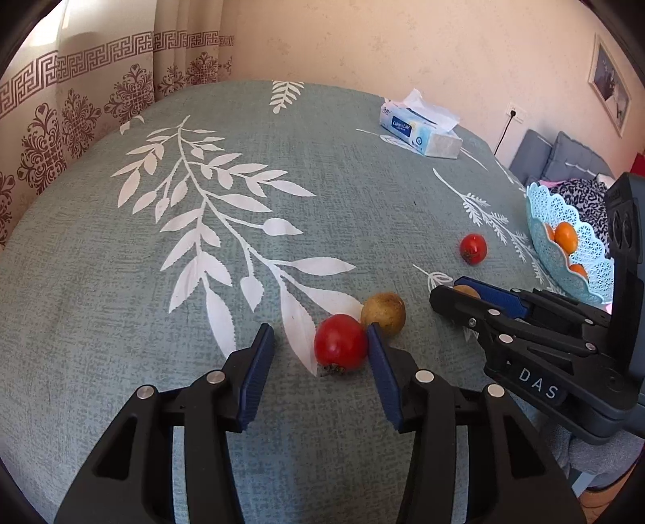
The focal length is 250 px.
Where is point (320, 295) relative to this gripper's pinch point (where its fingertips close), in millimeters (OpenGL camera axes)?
(1, 17, -19)

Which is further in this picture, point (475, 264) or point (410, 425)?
point (475, 264)

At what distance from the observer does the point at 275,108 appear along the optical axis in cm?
34.7

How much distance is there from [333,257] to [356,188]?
3.83 inches

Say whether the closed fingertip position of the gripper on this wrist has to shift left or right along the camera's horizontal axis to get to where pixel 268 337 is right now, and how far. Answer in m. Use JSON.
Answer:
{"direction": "left", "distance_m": 0.023}

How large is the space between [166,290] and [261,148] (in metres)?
0.193

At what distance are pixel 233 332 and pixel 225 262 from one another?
0.049 meters

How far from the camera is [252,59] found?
768 millimetres

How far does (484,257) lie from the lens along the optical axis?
0.188 metres

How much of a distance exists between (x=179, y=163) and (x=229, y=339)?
196 mm

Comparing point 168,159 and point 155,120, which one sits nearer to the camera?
point 168,159

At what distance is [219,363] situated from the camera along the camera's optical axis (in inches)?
4.38

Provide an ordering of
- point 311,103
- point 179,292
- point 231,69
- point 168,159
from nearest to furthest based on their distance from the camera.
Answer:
1. point 179,292
2. point 168,159
3. point 311,103
4. point 231,69

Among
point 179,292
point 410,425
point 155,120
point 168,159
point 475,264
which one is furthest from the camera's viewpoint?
point 155,120

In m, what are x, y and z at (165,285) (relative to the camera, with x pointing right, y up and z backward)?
(-0.095, -0.012, -0.132)

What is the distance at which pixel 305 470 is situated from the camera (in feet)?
0.272

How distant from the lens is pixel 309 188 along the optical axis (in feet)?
0.715

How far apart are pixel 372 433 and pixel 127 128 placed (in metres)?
0.460

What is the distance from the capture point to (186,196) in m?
0.185

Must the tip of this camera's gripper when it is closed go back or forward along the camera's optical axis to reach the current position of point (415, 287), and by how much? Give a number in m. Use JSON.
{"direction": "forward", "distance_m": 0.036}

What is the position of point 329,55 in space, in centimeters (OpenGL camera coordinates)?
(4.4, 91.5, -79.2)

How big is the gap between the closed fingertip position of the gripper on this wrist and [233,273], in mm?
64

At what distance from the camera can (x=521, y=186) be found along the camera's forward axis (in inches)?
15.38

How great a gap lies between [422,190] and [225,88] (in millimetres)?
420

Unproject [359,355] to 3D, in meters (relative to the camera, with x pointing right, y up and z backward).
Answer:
(0.018, -0.041, -0.108)

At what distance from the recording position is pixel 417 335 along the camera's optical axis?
142mm

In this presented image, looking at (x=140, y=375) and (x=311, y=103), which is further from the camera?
(x=311, y=103)
